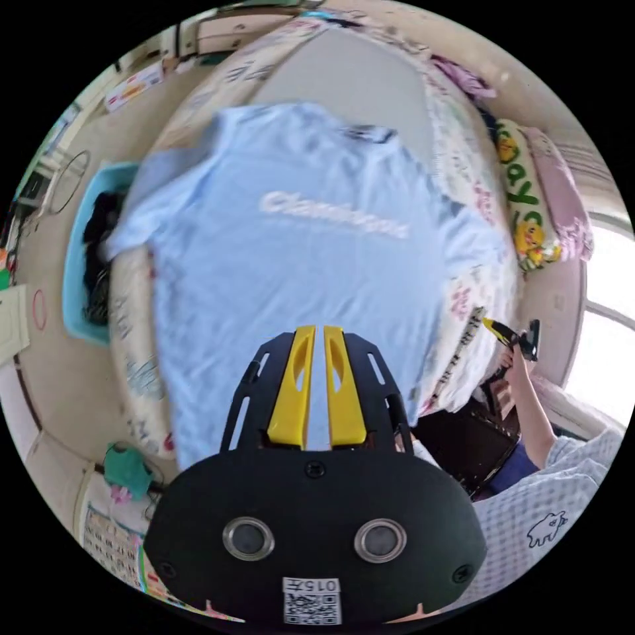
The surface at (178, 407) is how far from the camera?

8 inches

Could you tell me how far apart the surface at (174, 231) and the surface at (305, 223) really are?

7 inches

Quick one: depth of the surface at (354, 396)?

3 inches

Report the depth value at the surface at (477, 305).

19 inches

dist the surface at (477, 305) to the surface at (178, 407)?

32 inches

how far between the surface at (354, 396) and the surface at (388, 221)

12 inches

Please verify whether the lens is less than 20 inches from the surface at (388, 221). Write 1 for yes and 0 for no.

1

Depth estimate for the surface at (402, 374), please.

15 inches

